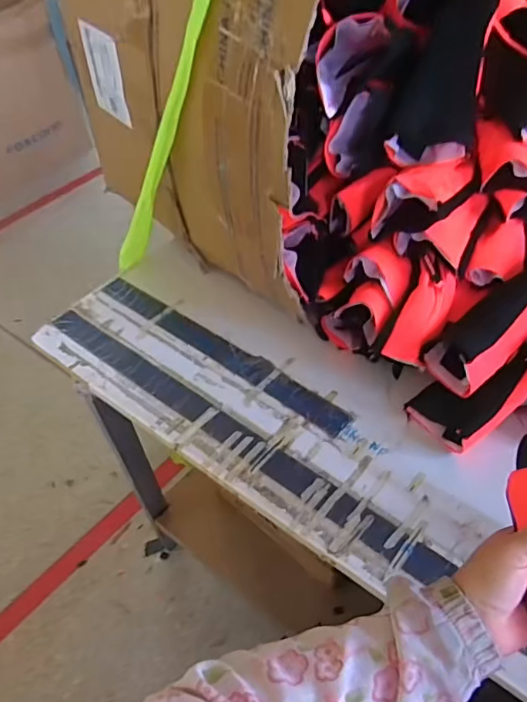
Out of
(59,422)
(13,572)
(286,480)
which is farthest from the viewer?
(59,422)

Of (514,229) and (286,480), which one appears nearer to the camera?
(286,480)

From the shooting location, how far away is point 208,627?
1.174 metres

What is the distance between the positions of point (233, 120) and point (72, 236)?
1748 millimetres

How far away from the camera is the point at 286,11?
1.634 feet

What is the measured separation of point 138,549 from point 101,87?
0.978m

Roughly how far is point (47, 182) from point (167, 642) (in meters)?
1.984

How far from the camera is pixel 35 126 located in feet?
7.707

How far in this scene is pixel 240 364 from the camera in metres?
0.741

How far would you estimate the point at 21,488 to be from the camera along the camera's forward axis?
144.5 centimetres

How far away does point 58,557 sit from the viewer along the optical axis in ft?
4.325

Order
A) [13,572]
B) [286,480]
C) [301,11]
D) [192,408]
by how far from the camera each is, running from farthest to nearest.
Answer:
[13,572], [192,408], [286,480], [301,11]

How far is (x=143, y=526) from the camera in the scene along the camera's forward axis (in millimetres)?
1328

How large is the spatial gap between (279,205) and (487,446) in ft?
1.192

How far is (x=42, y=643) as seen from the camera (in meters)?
1.171

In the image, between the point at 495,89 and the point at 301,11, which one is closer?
the point at 301,11

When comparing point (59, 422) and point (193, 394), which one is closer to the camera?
point (193, 394)

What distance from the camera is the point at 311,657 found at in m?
0.325

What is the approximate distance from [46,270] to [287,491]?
174.7 cm

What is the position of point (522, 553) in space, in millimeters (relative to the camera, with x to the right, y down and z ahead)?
(176, 137, 333)

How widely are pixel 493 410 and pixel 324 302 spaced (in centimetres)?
24.7

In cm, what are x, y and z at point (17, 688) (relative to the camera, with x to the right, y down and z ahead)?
(-54.1, 74.3, 110.5)

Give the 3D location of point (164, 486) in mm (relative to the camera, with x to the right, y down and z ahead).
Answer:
(-221, 312, 1190)
